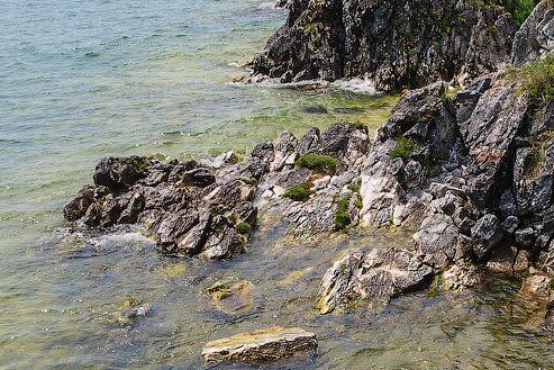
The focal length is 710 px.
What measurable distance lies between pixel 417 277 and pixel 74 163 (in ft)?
50.0

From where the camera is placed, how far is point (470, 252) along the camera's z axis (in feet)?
53.2

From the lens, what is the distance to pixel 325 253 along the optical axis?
1793 centimetres

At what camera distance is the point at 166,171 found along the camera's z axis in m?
23.0

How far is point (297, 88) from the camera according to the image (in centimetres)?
3407

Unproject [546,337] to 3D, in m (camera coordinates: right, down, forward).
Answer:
(5.27, 3.00, 13.32)

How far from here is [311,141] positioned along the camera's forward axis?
2371 centimetres

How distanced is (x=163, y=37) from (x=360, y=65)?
17.2m

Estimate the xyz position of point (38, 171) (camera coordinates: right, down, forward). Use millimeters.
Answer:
(-8026, -512, 26417)

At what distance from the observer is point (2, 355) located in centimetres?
1594

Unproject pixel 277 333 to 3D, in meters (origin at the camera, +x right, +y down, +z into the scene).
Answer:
(0.07, 3.00, 14.75)

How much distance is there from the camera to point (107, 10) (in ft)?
186

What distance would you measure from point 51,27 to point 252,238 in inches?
1460

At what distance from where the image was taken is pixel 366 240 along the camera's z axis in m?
18.0

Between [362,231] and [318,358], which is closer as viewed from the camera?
[318,358]

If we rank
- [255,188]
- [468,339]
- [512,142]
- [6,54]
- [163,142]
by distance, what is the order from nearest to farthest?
[468,339], [512,142], [255,188], [163,142], [6,54]

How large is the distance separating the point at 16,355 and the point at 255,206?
7.25m

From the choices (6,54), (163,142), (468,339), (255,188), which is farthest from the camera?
(6,54)

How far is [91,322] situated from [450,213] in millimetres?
8587

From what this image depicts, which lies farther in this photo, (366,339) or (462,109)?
(462,109)

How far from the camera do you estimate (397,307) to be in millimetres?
15260

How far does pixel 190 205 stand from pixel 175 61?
21.6 m

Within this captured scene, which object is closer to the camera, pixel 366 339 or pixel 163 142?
pixel 366 339
